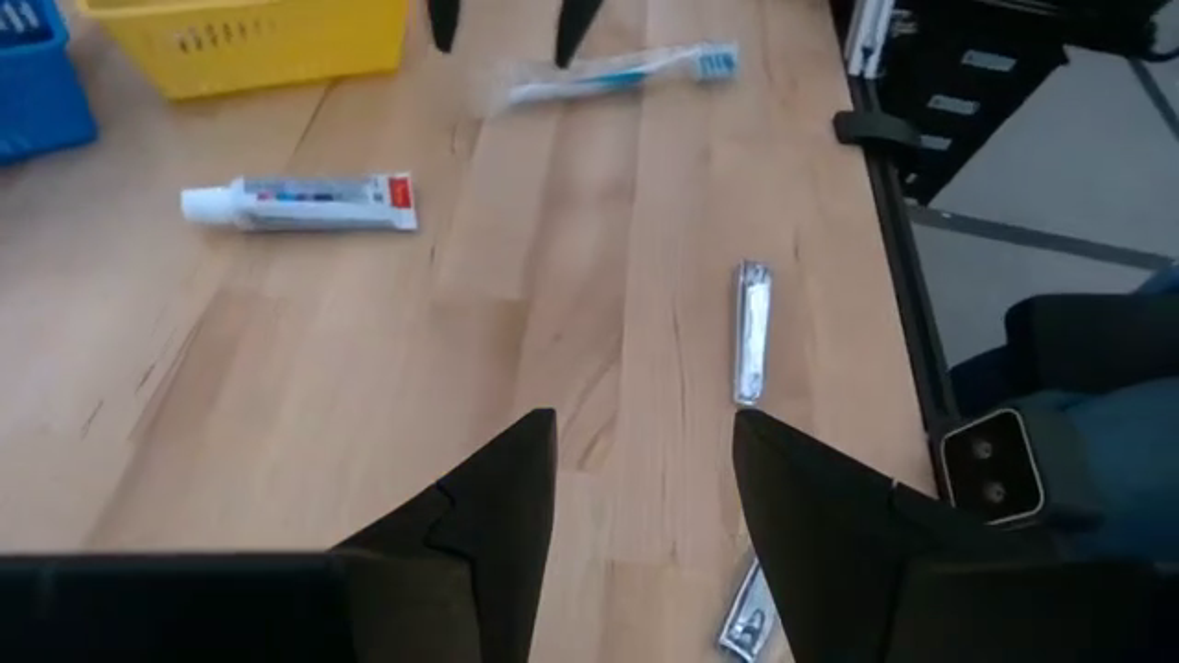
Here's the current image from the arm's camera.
Which side of the white toothpaste tube at [268, 203] is the inner side, facing the toothbrush at [706, 61], in the image, right or left?
Right
In the camera's view, which way would the toothbrush at [706, 61] need to slide to line up with the white toothpaste tube at [268, 203]: left or right?
Left
If the photo were mistakenly rotated 180 degrees and then flipped top-to-bottom, which side of centre would the yellow bin at [210, 46] be on, right or left?
Right
A caption banner slides in from one edge of the photo. From which edge, bottom or top, must it come to cover the white toothpaste tube at [268, 203] before the toothbrush at [706, 61]?
Bottom
